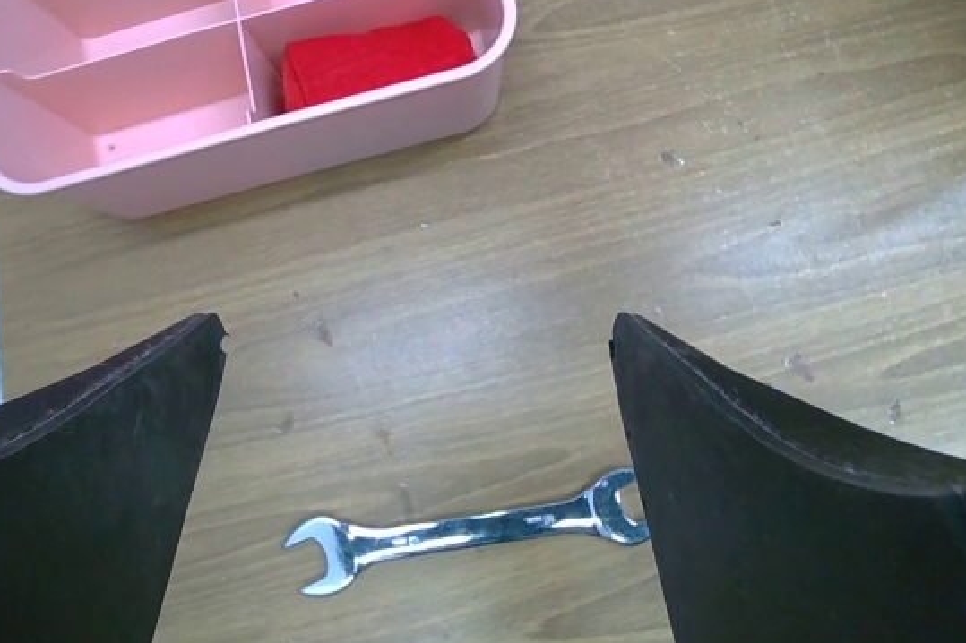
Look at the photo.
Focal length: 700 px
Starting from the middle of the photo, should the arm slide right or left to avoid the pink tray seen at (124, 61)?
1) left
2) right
2) right
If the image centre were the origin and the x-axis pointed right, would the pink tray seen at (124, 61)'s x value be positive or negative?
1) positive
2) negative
2) negative
